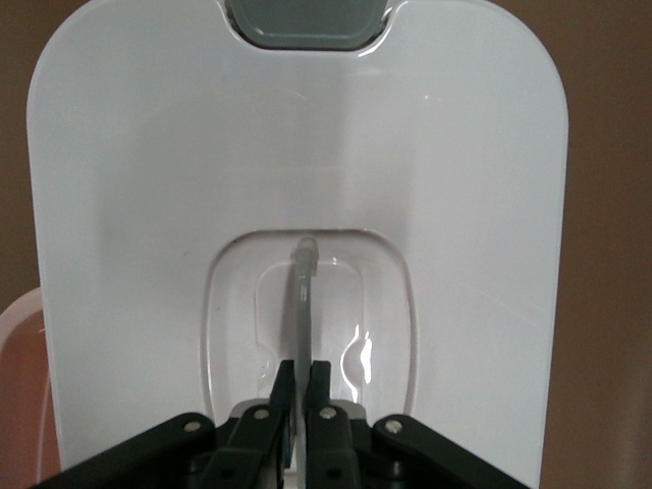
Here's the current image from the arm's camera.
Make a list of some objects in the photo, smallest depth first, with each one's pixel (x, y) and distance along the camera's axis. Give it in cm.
white plastic container: [175, 158], 16.5 cm
pink plastic container: [29, 445], 24.5 cm

